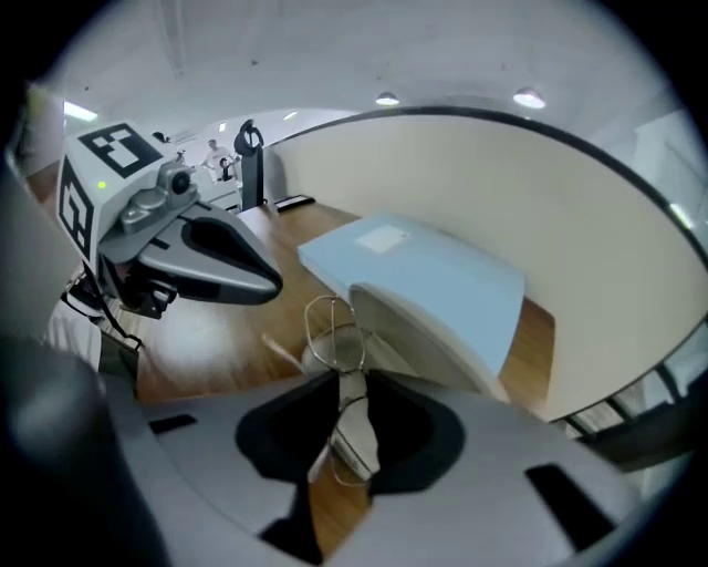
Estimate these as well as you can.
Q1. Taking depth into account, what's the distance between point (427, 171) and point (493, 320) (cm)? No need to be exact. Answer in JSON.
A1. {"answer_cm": 29}

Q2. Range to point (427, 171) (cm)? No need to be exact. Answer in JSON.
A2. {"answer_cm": 27}

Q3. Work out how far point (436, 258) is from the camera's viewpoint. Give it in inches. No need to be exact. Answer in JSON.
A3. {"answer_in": 10}

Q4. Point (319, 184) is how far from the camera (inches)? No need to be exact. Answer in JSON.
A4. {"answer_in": 22}

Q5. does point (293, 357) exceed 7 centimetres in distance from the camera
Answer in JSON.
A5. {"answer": true}

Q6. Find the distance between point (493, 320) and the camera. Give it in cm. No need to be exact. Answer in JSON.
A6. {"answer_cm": 16}

